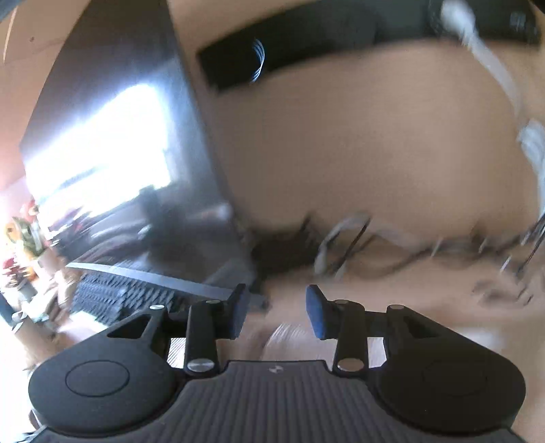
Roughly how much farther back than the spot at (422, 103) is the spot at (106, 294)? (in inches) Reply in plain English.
7.7 inches behind.
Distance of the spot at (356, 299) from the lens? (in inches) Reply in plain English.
12.6 inches, roughly.
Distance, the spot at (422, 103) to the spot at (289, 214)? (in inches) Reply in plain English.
Looks like 9.7 inches.
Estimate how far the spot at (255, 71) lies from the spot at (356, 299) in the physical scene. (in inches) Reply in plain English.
I get 12.6 inches.
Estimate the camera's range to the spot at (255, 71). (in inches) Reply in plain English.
10.5 inches.
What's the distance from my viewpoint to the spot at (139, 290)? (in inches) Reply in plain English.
The camera is 15.4 inches from the spot at (139, 290).
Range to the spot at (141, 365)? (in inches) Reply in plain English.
Roughly 2.0 inches.
